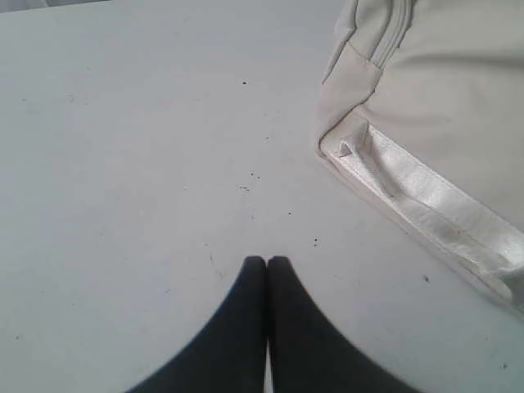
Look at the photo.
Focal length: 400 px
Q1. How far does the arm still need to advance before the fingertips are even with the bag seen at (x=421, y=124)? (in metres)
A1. around 0.159 m

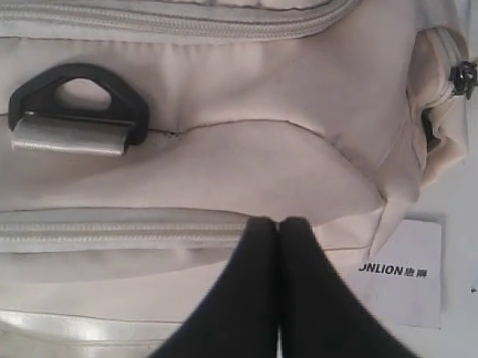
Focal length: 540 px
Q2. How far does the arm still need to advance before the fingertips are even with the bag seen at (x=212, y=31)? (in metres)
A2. around 0.098 m

